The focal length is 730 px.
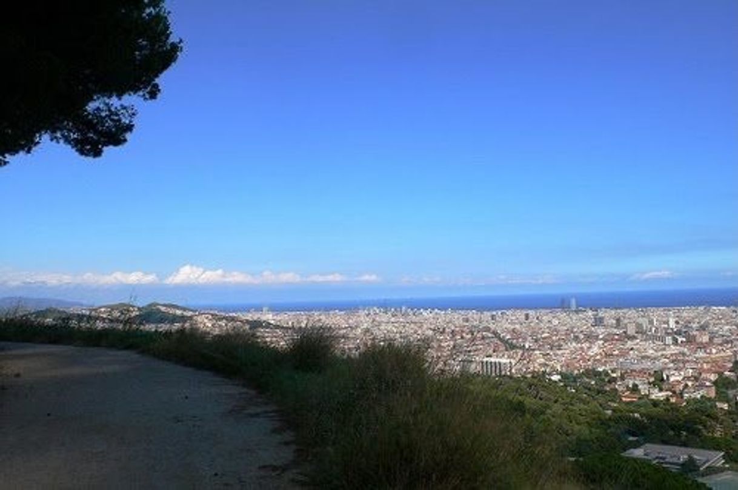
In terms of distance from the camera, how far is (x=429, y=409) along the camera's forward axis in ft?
18.5

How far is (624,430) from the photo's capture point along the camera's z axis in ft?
35.1

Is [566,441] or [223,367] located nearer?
[566,441]

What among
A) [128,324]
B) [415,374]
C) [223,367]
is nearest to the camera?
[415,374]

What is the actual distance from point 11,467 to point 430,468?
3.68 meters

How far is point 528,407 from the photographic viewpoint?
27.0 ft

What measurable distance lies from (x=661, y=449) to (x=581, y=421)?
123cm

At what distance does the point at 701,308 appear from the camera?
1008 inches

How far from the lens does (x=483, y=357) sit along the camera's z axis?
312 inches

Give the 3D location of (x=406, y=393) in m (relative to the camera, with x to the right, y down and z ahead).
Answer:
(0.33, 1.28, 6.29)

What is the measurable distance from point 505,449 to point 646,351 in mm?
11856

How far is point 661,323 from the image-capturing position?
2045 cm

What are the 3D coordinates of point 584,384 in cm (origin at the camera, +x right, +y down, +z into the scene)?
(374, 243, 1263)

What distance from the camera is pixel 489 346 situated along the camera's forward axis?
29.2 feet

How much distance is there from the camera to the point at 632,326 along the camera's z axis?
19.2 meters

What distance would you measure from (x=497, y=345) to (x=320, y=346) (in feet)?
11.5

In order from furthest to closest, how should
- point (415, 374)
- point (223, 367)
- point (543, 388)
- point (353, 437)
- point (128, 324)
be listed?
point (128, 324) > point (223, 367) > point (543, 388) > point (415, 374) > point (353, 437)

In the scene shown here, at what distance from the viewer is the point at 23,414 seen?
8.43 metres

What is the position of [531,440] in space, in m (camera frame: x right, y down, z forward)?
(1.46, 1.76, 6.53)

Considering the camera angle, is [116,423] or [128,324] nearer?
[116,423]

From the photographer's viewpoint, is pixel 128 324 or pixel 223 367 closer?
pixel 223 367

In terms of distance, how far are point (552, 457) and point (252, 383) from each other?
540cm

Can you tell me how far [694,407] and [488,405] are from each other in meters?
7.69
